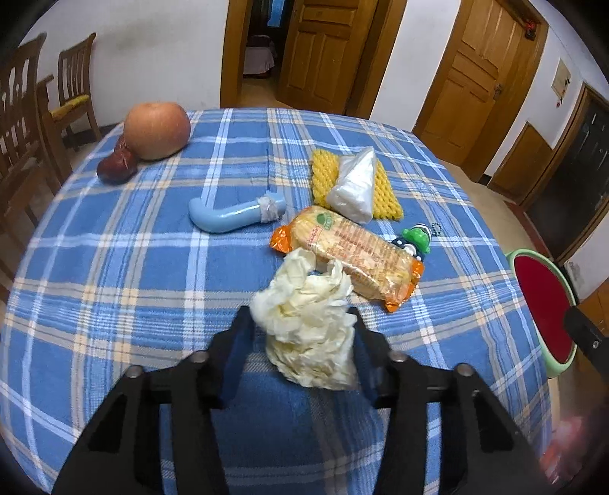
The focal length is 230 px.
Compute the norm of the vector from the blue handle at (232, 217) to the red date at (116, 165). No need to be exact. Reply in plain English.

I'd say 145 mm.

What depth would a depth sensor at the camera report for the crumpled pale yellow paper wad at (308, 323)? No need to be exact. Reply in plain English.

93 mm or so.

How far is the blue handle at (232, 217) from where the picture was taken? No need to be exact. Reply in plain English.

It's 156 mm away.

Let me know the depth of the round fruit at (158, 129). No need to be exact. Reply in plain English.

173 mm.

